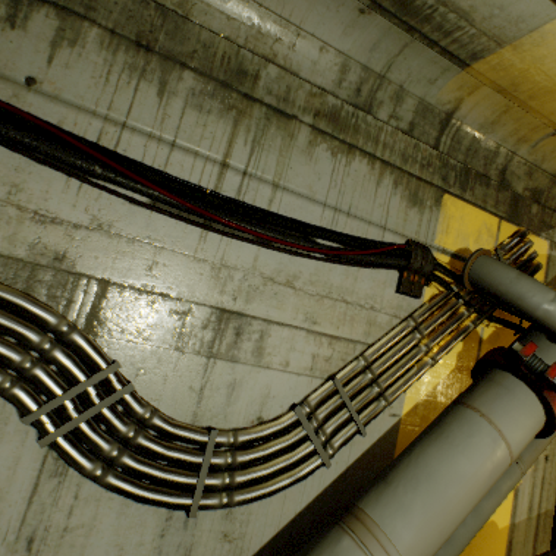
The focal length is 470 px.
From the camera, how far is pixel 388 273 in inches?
129

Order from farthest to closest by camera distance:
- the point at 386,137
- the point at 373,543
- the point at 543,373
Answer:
the point at 386,137 → the point at 543,373 → the point at 373,543

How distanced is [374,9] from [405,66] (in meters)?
0.49

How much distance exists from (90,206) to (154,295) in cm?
57

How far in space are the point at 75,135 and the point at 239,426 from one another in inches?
71.0

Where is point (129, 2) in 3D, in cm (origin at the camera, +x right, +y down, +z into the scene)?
(-79, -152, 265)

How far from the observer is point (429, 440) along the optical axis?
2.75 m

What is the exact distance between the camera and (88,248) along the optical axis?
8.42 ft

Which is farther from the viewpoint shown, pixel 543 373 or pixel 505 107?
pixel 505 107

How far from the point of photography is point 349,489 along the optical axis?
10.3 feet

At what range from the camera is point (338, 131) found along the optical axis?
10.3ft

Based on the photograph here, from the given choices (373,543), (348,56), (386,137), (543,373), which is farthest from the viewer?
(386,137)

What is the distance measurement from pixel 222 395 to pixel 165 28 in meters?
2.12

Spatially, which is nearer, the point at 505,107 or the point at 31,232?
the point at 31,232

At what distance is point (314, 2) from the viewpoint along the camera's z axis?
2.80m

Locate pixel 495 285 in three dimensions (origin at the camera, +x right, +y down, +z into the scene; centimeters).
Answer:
(152, 5, 309)

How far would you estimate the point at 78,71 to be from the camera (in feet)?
8.38

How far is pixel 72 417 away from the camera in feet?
8.06

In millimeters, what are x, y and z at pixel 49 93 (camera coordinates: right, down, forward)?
(-1125, -937, 2504)

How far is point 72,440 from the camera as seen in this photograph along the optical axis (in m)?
2.47

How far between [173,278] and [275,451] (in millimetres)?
1169

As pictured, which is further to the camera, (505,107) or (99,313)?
(505,107)

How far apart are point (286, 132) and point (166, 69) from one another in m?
0.78
